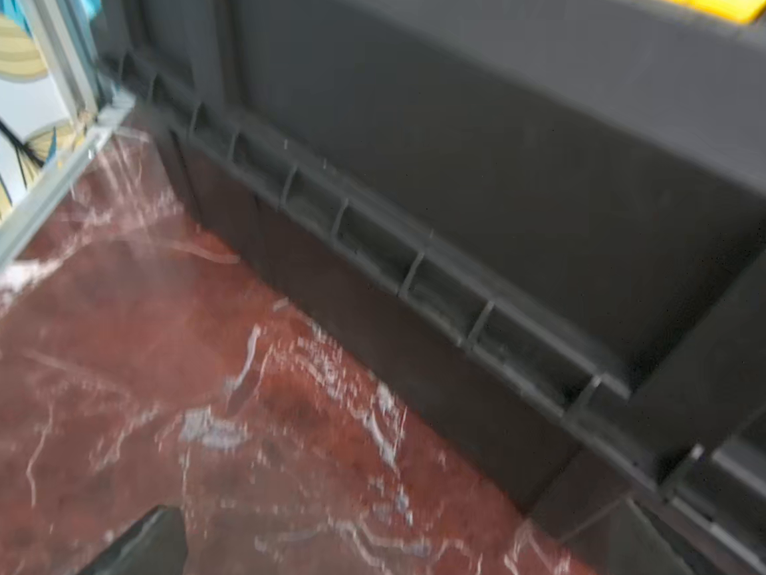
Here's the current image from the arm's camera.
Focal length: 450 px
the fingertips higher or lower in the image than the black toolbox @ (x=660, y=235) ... lower
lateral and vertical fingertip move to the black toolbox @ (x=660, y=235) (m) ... 0.05 to the right and 0.05 up
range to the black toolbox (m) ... 0.09
